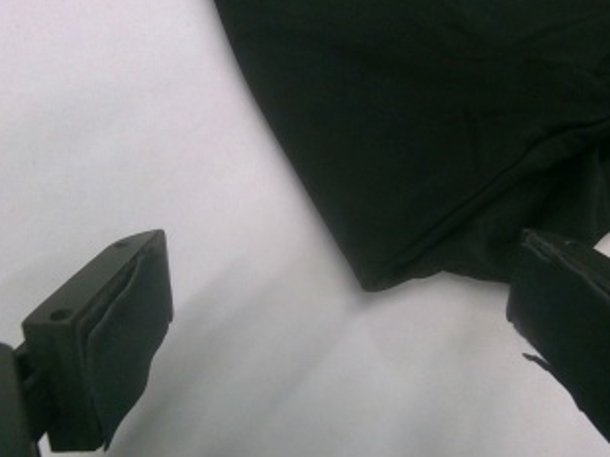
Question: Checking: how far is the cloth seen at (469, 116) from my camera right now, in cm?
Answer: 19.5 centimetres or so.

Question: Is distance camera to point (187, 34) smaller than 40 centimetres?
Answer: yep

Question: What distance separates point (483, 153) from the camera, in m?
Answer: 0.185 metres.

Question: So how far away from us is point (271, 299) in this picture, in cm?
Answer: I'd say 13.4 centimetres.

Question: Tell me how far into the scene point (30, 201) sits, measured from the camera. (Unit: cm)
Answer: It's roughly 12.7 centimetres from the lens.

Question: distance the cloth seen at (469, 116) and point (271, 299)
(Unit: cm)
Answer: Best guess: 12.9 centimetres.

